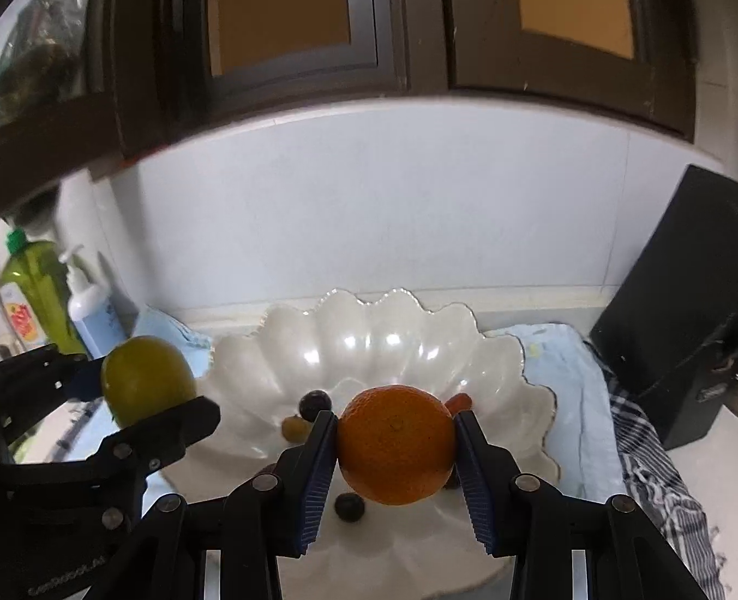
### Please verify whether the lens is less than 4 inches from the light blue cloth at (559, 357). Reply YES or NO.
NO

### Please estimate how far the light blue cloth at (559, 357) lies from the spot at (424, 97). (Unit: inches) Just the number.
10.9

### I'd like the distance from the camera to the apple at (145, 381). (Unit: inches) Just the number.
4.2

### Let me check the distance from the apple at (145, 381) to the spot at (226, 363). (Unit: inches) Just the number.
7.0

